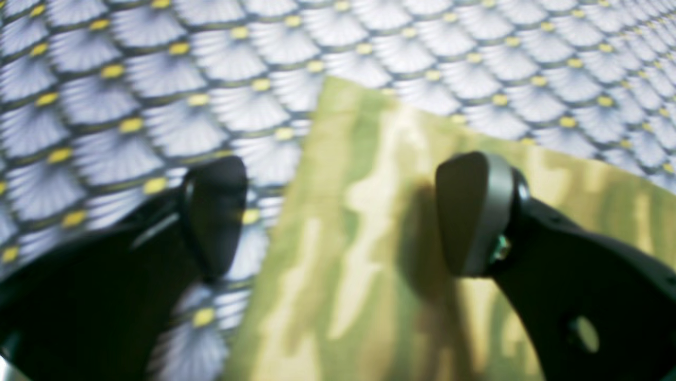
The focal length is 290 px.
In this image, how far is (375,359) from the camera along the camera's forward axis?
106 millimetres

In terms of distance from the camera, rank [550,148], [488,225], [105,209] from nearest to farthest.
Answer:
[488,225]
[105,209]
[550,148]

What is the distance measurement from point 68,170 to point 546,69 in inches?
9.18

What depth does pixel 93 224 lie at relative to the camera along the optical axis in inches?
4.15

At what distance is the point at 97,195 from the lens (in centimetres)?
10.8

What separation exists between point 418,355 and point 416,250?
0.04 m

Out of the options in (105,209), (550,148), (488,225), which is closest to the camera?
(488,225)

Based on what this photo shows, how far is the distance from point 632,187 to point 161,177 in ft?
0.73

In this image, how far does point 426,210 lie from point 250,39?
0.375ft

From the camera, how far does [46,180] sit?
107mm

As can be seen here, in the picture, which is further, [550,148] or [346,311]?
[550,148]

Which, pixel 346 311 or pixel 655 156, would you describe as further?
pixel 655 156

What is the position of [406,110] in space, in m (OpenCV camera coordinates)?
(0.030, -0.039, 0.138)

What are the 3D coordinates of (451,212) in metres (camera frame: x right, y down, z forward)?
(0.033, 0.006, 0.088)

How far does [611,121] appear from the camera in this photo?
15.6 centimetres

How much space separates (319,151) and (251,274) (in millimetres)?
57

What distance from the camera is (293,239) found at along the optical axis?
114 mm

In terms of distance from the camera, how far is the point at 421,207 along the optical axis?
0.409 ft

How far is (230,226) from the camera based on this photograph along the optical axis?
0.09 m

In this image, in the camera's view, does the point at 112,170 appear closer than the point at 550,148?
Yes

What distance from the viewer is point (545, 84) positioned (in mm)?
156

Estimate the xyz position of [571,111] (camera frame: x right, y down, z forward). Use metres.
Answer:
(0.123, -0.044, 0.154)

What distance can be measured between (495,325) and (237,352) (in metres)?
0.10
